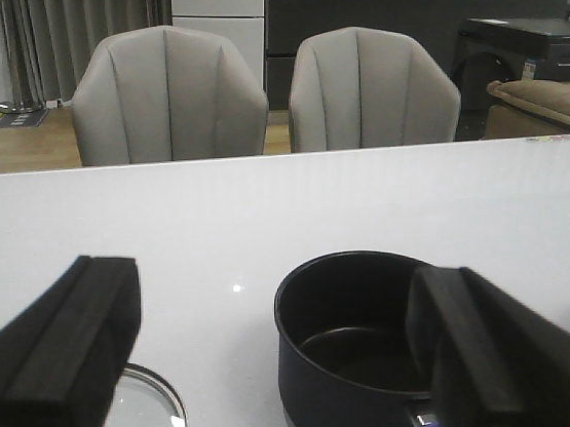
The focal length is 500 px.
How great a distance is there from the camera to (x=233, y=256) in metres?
0.625

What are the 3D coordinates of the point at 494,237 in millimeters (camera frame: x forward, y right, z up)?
(685, 278, -31)

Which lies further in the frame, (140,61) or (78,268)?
(140,61)

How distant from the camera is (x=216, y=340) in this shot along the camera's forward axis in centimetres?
49.1

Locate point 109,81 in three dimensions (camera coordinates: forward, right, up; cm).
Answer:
(120.6, -42.9, 32.2)

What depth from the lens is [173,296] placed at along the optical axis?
548 mm

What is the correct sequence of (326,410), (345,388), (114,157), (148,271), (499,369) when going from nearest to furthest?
1. (499,369)
2. (345,388)
3. (326,410)
4. (148,271)
5. (114,157)

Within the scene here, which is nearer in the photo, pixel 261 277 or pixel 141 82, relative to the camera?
pixel 261 277

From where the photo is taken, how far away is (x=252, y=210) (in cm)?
73.0

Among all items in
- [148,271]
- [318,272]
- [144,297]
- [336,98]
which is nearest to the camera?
[318,272]

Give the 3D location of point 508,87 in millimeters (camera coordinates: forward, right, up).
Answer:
(1798, 797, 449)

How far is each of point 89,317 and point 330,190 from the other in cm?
72.2

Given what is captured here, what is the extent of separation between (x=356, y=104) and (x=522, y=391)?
54.11 inches

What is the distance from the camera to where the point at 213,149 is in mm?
1332

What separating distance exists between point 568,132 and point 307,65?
86.2cm

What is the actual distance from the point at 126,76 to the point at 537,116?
51.21 inches

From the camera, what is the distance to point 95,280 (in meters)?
0.098

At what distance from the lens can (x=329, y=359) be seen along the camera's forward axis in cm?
46.9

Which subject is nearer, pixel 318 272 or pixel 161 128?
pixel 318 272

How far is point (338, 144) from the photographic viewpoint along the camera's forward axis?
1399 mm

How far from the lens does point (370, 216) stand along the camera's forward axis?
729mm

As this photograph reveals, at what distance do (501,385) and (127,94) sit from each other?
128.4 centimetres

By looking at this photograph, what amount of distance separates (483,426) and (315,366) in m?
0.275
